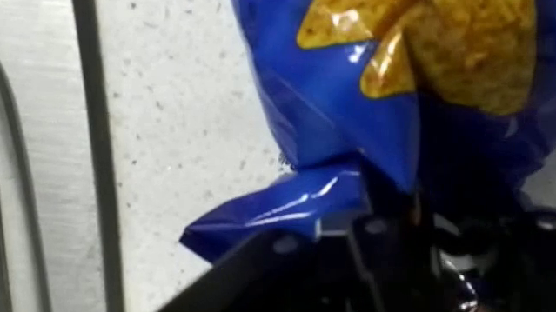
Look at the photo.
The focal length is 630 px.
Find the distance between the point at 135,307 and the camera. 25.7 centimeters
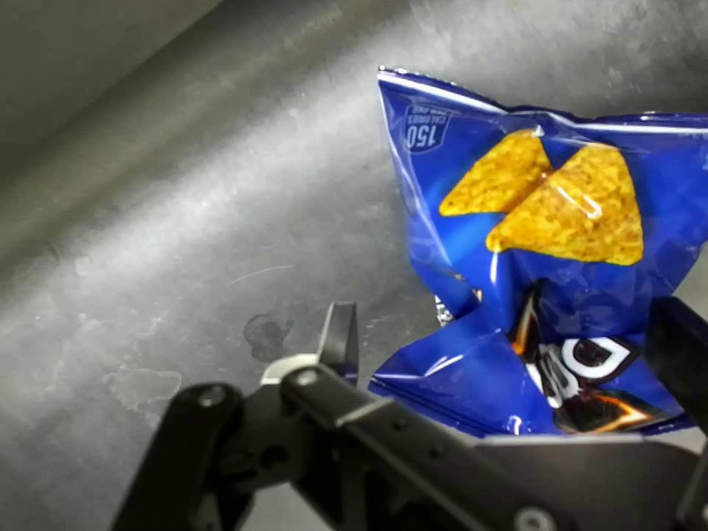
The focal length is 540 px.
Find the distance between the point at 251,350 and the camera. 25.5 centimeters
